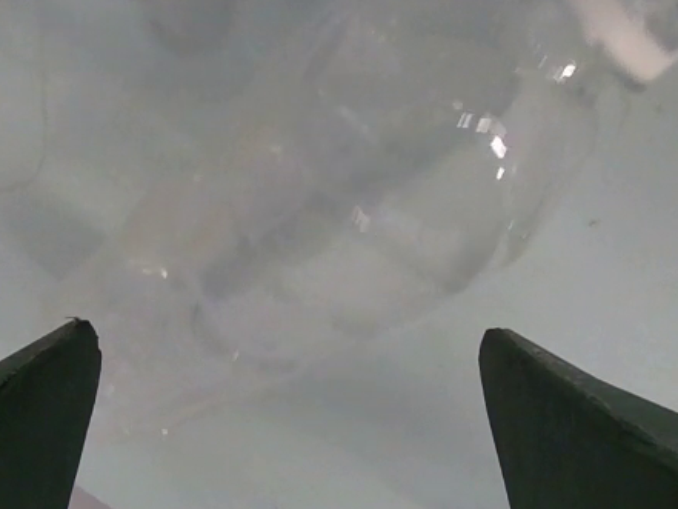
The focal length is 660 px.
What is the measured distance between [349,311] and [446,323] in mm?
32

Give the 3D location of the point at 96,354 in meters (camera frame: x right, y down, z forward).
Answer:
(-0.058, 0.024, 0.154)

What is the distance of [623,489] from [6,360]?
10.2 cm

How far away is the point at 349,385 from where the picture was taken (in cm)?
24.3

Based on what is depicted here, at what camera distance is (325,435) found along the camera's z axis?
270 mm

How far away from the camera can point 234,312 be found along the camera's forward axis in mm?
244

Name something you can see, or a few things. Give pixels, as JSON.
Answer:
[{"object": "clear unlabelled bottle", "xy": [362, 211]}]

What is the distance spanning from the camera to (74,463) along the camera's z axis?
13.7 cm

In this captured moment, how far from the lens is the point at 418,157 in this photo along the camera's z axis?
17.4 cm

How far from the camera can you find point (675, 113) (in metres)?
0.145

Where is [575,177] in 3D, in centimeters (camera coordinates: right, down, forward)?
(5.6, -1.8, 16.2)

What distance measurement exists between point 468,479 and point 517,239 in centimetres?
11.4

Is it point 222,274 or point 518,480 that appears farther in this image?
point 222,274

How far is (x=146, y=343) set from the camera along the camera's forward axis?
0.279m

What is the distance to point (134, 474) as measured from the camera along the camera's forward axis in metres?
0.369

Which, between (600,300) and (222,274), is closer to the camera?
(600,300)

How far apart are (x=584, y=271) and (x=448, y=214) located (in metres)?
0.038

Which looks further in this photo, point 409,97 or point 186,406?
point 186,406
